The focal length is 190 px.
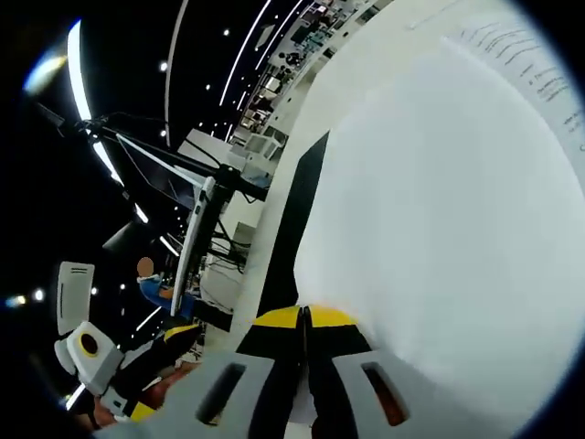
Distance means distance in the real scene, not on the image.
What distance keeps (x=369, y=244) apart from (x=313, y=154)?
0.205 metres

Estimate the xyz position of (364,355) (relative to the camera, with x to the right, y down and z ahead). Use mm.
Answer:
(24, 50, 58)

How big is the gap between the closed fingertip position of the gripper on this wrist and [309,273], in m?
0.038

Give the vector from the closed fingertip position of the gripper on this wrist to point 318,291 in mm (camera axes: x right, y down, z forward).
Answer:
(9, -13, 9)

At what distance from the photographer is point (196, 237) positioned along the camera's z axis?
316mm

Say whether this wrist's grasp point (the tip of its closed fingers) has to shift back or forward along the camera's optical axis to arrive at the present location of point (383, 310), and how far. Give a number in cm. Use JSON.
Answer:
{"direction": "back", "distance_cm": 4.6}

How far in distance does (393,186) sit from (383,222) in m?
0.024

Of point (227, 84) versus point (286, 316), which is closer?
point (286, 316)

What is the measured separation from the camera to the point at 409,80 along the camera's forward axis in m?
0.115

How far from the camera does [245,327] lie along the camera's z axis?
24.8 cm

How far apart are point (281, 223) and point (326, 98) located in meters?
0.298

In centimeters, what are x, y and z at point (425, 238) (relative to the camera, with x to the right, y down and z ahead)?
(5.7, 0.6, 7.4)

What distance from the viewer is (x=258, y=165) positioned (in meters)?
3.236

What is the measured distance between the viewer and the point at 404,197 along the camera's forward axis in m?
0.095

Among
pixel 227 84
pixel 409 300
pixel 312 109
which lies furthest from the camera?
pixel 227 84

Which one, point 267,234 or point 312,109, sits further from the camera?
point 312,109

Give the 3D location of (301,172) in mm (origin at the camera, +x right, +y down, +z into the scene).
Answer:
(2, -79, 289)

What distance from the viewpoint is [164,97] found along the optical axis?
216.5 centimetres

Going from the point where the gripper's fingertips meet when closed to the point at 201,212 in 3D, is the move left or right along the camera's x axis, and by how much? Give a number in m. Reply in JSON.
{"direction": "left", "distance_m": 0.176}

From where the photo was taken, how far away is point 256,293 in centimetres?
25.9

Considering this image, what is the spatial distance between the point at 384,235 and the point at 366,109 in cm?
15.0

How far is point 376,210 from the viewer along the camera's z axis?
11.4cm

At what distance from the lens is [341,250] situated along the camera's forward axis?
0.429 feet

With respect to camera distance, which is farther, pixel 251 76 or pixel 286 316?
pixel 251 76

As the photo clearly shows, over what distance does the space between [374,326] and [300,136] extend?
1.352ft

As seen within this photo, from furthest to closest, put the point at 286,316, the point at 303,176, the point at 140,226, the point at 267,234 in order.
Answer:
the point at 140,226, the point at 267,234, the point at 303,176, the point at 286,316

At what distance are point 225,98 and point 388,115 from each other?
5655 mm
